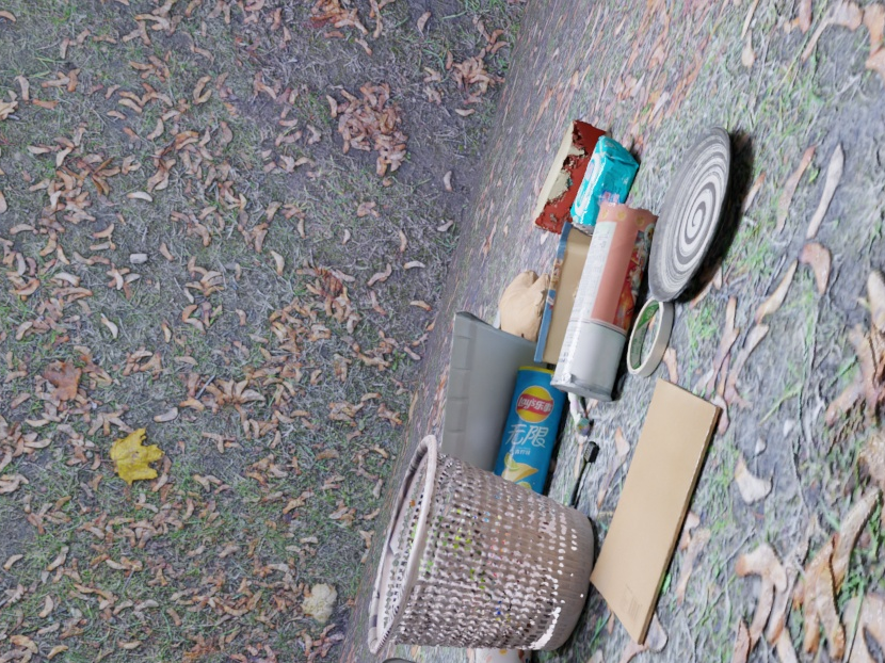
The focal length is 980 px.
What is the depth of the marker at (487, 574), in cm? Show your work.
Edge pixels: (487, 511), (488, 603)
Actual span across the line of sight ≈ 11.8 cm
Apparent span = √((488 - 487)² + (603 - 511)²) = 92 px
Depth = focal length · actual span / apparent span = 980 · 11.8 / 92 = 125.7 cm
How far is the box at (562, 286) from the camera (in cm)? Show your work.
Edge pixels: (578, 228), (542, 364)
Actual span across the line of sight ≈ 17.4 cm
Apparent span = √((578 - 542)² + (364 - 228)²) = 141 px
Depth = focal length · actual span / apparent span = 980 · 17.4 / 141 = 120.9 cm
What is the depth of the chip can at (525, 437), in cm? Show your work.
Edge pixels: (546, 367), (516, 484)
Actual span across the line of sight ≈ 15.6 cm
Apparent span = √((546 - 516)² + (484 - 367)²) = 121 px
Depth = focal length · actual span / apparent span = 980 · 15.6 / 121 = 126.3 cm
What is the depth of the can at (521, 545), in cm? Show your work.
Edge pixels: (528, 490), (528, 592)
Actual span across the line of sight ≈ 12.2 cm
Apparent span = 592 - 490 = 102 px
Depth = focal length · actual span / apparent span = 980 · 12.2 / 102 = 117.2 cm
